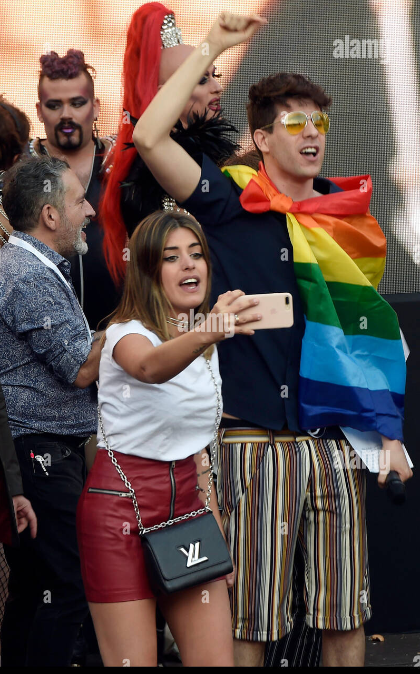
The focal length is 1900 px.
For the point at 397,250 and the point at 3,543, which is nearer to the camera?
the point at 3,543

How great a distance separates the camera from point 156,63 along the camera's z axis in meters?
6.72

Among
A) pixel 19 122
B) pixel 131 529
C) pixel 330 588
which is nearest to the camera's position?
pixel 131 529

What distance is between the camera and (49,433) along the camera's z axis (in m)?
6.38

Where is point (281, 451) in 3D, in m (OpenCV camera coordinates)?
(0.22, 0.36, 5.91)

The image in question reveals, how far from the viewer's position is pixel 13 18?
8202 mm

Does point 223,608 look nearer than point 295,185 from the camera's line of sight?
Yes

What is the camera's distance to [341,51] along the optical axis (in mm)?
8446

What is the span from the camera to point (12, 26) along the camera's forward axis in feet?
26.9

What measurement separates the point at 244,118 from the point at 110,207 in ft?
5.96

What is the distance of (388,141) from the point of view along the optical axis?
8.61 meters

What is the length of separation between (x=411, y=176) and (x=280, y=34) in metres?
0.88

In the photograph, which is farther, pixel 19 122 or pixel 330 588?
pixel 19 122

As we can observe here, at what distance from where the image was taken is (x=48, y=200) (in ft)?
21.4

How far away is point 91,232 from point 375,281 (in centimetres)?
167

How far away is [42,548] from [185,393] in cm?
134

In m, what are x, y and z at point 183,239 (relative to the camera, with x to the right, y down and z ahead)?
(-0.07, -0.27, 5.29)

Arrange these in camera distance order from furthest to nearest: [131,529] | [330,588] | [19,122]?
[19,122] > [330,588] > [131,529]

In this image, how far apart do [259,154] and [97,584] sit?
233 centimetres

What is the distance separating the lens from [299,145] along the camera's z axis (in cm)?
607

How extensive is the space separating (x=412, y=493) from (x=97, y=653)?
1.61 metres

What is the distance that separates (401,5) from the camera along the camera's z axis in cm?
844

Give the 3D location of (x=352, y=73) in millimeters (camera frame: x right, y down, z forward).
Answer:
(638, -1183, 8524)
